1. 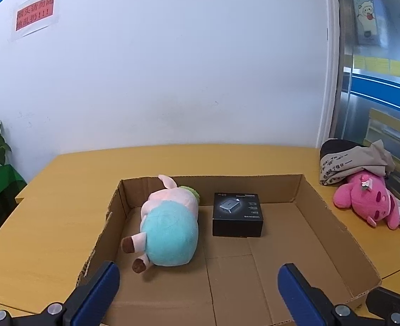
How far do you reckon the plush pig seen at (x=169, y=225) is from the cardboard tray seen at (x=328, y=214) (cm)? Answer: 31.9 cm.
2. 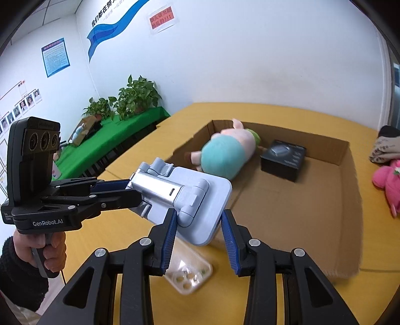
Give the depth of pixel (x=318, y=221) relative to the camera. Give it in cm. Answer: 22.6 cm.
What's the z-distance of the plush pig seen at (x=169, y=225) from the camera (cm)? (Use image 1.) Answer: 30.8 cm.
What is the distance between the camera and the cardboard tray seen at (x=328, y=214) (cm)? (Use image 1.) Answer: 38.3 cm.
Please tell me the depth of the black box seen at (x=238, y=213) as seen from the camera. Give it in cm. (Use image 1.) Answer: 41.7 cm.
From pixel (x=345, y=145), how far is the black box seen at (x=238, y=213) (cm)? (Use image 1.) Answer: 65.7 cm.
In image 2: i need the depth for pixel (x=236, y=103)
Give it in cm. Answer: 86.8 cm.
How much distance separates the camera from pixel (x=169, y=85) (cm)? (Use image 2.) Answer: 106.7 cm.
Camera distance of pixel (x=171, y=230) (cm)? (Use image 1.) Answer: 30.4 cm.
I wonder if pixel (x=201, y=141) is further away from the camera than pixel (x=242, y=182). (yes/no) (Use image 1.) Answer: Yes.
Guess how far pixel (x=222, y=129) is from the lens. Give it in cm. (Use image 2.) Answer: 48.8 cm.
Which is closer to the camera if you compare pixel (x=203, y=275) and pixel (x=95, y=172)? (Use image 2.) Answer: Pixel (x=203, y=275).
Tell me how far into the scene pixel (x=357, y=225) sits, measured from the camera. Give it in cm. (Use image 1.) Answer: 45.2 cm.
